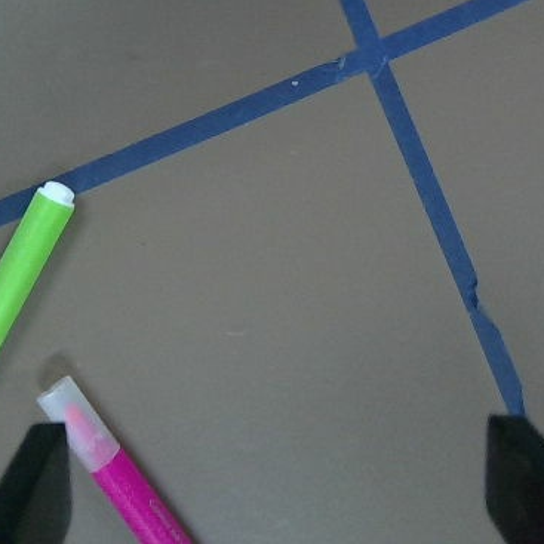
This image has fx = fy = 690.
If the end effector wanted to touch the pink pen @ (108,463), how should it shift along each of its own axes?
Left 0.056 m, down 0.061 m and forward 0.102 m
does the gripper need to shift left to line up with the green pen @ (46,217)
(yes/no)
Yes
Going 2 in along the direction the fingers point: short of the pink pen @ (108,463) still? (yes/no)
Yes
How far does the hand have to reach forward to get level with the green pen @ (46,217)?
0.106 m
